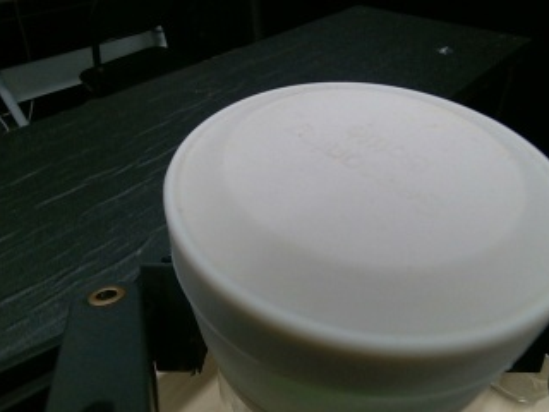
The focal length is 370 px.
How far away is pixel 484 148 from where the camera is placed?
0.08 meters

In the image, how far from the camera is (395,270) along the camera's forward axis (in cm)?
6.2

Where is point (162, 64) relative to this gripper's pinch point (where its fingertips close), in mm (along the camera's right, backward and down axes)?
(-459, -1393, -567)

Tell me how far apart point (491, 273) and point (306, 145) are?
0.152 feet

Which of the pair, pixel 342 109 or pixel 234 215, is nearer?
pixel 234 215

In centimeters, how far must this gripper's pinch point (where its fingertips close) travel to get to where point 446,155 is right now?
4.1

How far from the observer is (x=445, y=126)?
0.297ft

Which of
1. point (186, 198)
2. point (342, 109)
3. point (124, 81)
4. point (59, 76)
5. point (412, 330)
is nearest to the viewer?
point (412, 330)

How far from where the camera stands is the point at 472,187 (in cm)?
7.5

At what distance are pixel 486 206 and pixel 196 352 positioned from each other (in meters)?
0.07

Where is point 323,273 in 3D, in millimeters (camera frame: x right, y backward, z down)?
(8, -62, 11)

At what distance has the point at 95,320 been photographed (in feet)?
0.24

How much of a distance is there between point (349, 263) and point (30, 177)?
0.23 meters

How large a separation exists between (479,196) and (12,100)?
6.802 feet

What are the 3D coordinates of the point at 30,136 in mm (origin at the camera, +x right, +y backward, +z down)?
(-163, -262, -47)

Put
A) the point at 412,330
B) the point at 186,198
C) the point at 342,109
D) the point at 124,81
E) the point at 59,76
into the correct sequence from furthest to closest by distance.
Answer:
the point at 59,76, the point at 124,81, the point at 342,109, the point at 186,198, the point at 412,330

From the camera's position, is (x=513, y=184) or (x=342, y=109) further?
(x=342, y=109)

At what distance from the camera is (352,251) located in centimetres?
6.5

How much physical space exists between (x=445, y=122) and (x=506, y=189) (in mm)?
25

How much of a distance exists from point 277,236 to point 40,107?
232.4cm

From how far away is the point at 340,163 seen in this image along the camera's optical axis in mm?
81

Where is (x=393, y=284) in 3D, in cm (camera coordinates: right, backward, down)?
(2.0, -6.0, 1.3)

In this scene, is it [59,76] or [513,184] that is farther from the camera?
[59,76]

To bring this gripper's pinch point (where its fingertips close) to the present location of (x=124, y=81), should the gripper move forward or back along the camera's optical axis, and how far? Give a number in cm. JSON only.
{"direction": "forward", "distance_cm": 127.9}

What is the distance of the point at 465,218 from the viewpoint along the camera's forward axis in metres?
0.07

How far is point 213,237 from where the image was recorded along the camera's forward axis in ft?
0.22

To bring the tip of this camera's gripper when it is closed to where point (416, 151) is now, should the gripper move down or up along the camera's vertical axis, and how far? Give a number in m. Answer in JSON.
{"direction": "up", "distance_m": 0.020}
